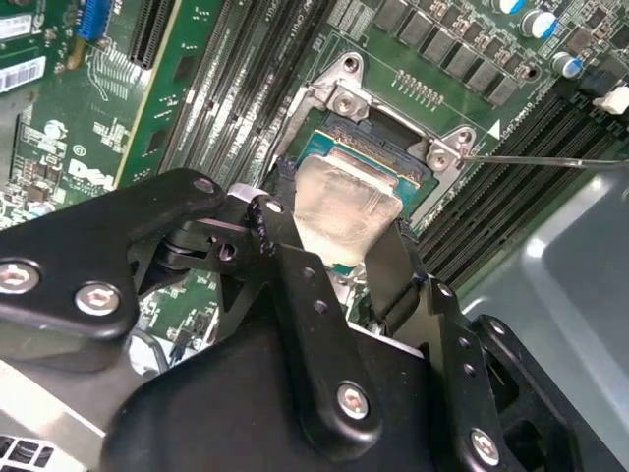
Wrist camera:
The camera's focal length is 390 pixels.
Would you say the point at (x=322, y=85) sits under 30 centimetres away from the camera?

Yes.

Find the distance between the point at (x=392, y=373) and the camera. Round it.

Approx. 8 centimetres.

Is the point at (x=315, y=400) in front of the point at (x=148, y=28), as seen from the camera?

Yes.

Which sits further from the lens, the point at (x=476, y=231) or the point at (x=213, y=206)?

The point at (x=476, y=231).

